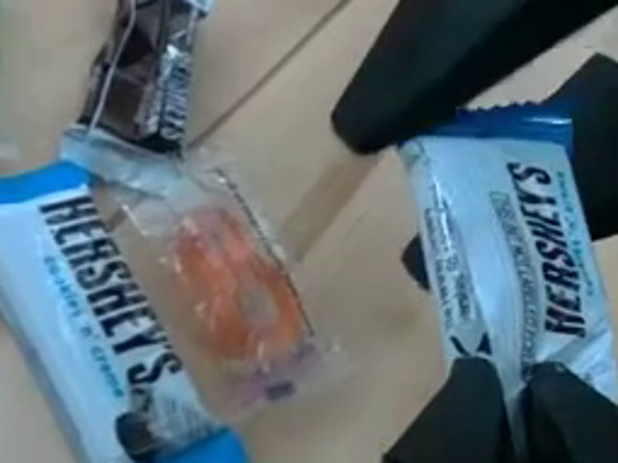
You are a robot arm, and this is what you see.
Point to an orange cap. no orange cap in view
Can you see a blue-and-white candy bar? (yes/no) yes
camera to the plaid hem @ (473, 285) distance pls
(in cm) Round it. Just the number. not in this picture
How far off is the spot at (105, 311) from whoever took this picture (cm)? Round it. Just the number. 19
